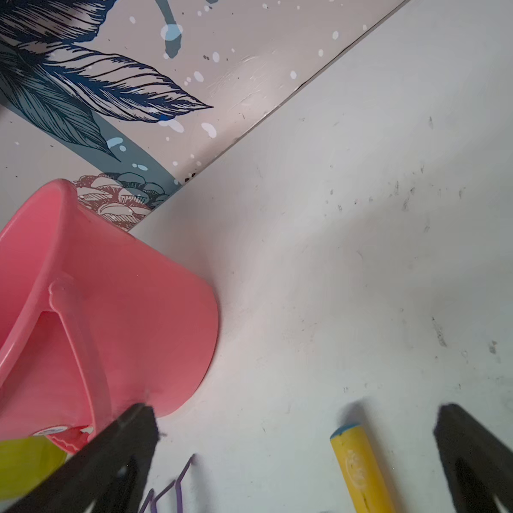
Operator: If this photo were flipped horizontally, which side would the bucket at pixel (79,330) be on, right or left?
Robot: right
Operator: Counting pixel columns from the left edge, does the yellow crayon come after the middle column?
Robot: yes
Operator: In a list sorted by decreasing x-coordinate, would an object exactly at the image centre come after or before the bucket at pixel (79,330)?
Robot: before
